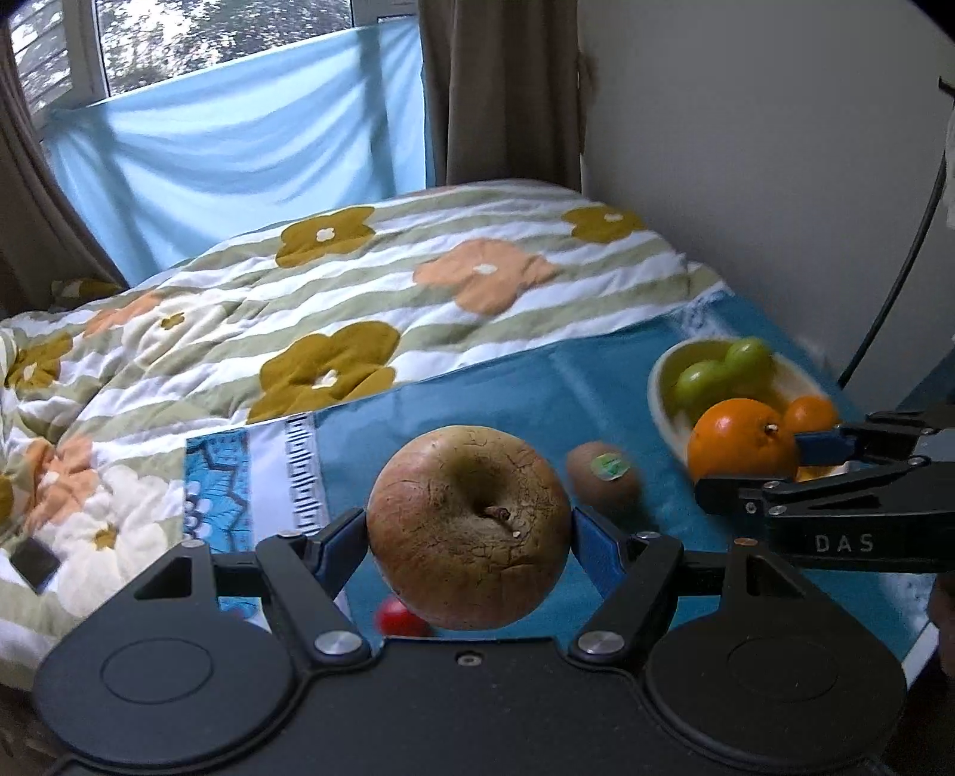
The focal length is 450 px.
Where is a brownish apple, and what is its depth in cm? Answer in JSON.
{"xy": [469, 513], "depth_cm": 12.9}
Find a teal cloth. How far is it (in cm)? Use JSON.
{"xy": [558, 397], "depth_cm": 38.9}
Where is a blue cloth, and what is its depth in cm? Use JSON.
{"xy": [290, 133], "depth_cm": 116.2}
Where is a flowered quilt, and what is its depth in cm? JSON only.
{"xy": [353, 302], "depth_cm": 82.7}
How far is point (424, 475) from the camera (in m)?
0.131
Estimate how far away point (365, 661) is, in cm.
5.9
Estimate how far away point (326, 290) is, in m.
0.879
